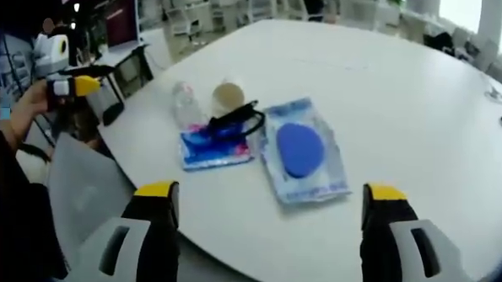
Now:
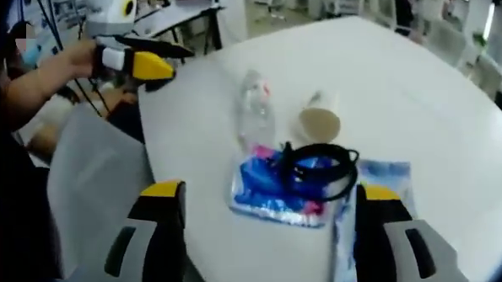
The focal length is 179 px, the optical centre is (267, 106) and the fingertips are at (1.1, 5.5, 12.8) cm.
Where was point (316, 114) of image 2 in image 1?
[223, 89]
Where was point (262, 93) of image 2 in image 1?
[186, 90]
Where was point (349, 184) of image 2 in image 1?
[259, 123]
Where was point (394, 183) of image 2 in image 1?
[299, 115]
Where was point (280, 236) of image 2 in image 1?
[225, 176]
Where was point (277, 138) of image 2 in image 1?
[204, 116]
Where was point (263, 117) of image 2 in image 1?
[188, 104]
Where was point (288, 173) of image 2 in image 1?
[215, 130]
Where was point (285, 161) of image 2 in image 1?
[211, 124]
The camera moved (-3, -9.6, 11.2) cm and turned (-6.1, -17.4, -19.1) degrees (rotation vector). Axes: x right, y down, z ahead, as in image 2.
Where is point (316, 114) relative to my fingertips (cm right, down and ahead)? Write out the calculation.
In image 1: (223, 89)
Lens distortion: small
Corrected for the turn = (223, 89) rotated by (6.1, 17.4, 19.1) degrees = (288, 66)
Parallax in y = 66 - 114 = -48 px
Pixels from centre = 66 - 106 = -40 px
Depth = (focal length · move down - pixels from centre · move ahead) / parallax = (179 · (-9.6) - (-40) · 11.2) / (-48) = (-1718.4 - (-448)) / (-48) = -1270.4 / (-48) = 26.5 cm
Right of the camera ≈ 7.6 cm
Down from the camera ≈ 1.3 cm
From the fingertips = (right, down, depth) - fingertips = (7.6, 1.3, 26.5) - (1.1, 5.5, 12.8) = (6.5, -4.2, 13.7) cm
Is that point where the fingertips would close? no
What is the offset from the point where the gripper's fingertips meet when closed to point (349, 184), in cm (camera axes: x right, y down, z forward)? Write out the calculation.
In image 1: (259, 123)
Lens distortion: too large to triangulate
Depth ≈ 19.8 cm
Right of the camera ≈ 10.7 cm
Down from the camera ≈ 10.2 cm
From the fingertips = (right, down, depth) - fingertips = (10.7, 10.2, 19.8) - (1.1, 5.5, 12.8) = (9.6, 4.7, 7.0) cm
Is that point where the fingertips would close? no
